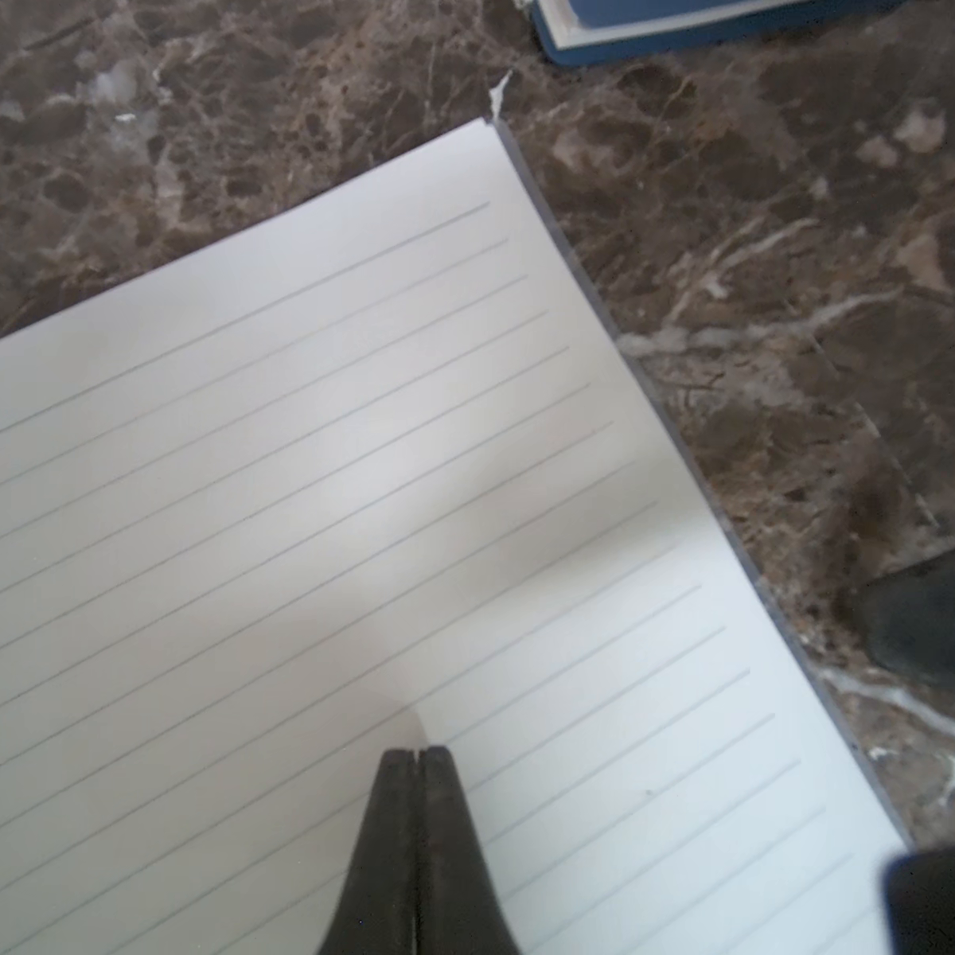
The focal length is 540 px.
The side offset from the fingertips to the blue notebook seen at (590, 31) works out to 43 millimetres right.
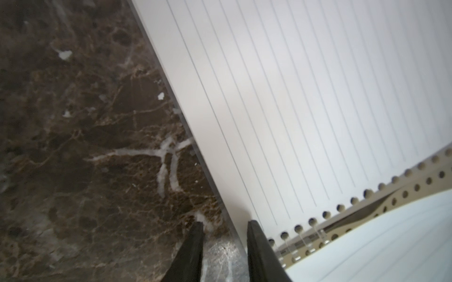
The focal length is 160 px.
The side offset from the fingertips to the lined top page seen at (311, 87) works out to 51 millimetres right.
